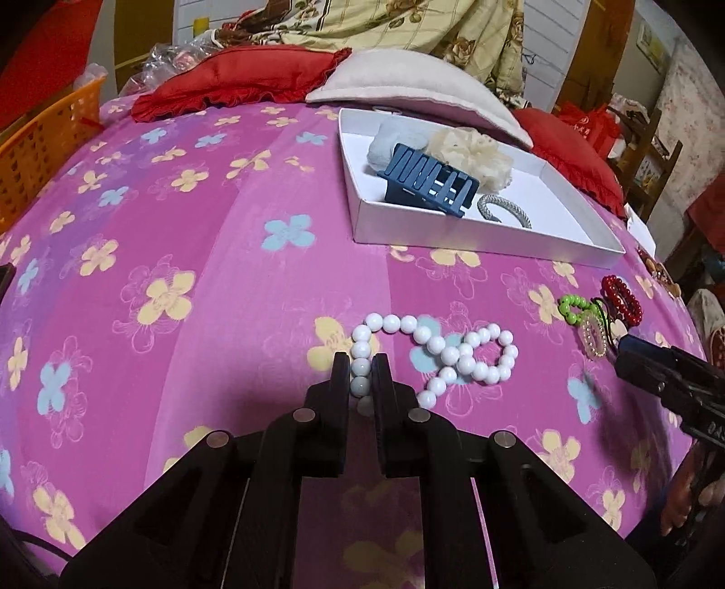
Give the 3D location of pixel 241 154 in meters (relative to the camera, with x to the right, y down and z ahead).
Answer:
(-0.117, -0.142, 0.236)

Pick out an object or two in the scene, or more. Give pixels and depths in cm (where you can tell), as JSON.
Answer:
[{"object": "pale blue scrunchie", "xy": [392, 143]}, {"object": "white tray", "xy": [458, 236], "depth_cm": 18.2}, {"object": "orange basket", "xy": [41, 145]}, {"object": "grey hair tie", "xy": [503, 210]}, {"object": "white bead bracelet", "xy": [447, 351]}, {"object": "cream scrunchie", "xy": [471, 152], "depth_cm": 25.4}]

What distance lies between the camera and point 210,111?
0.320 meters

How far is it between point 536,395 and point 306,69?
0.539 metres

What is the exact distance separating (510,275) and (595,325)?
0.280 ft

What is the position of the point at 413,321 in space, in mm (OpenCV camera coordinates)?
(29, 13, 145)

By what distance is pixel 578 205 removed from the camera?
290 mm

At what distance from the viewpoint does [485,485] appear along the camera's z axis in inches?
2.30

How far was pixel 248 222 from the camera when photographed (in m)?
0.178

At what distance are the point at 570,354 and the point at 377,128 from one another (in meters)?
0.310

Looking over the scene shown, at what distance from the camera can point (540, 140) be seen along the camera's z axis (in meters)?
0.435

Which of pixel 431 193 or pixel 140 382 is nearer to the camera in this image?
pixel 140 382

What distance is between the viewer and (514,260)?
0.667ft

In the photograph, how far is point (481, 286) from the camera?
0.582 feet

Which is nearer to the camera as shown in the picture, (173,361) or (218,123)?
(173,361)

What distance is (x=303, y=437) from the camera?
0.072 m

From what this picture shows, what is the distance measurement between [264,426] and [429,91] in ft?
1.627

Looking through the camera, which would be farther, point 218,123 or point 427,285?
point 218,123
